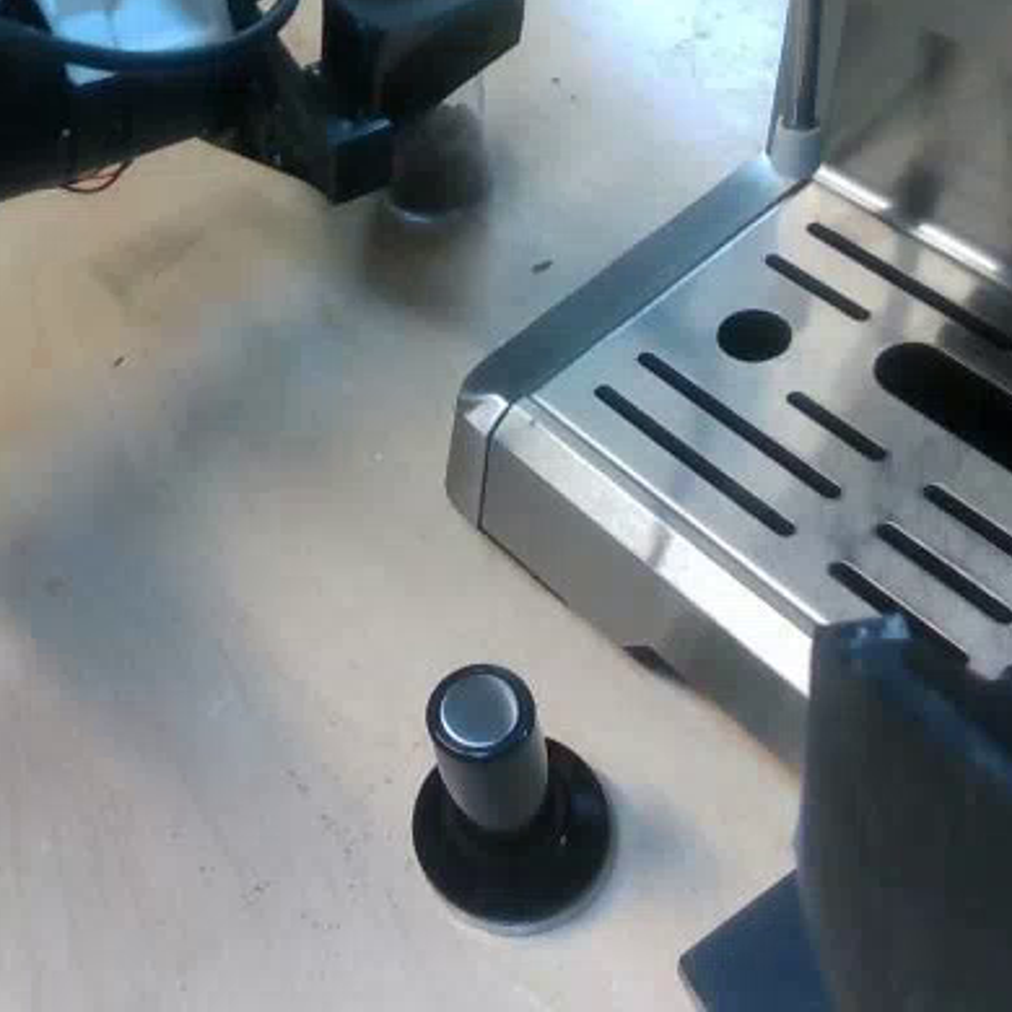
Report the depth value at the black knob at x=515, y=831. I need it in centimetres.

37.9

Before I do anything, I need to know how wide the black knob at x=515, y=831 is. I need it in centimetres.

4.7

